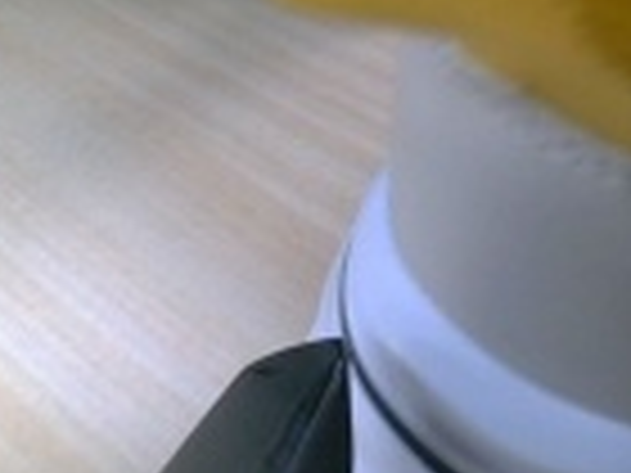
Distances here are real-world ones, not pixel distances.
how far between pixel column 588, row 281 and pixel column 164, row 65 I'd say 140 millimeters.
Please verify whether the lens is less than 300 millimeters from pixel column 164, row 308. (yes/no) Yes
Let me know whether pixel column 164, row 65 is farther from the camera than 500 millimeters. (yes/no) No
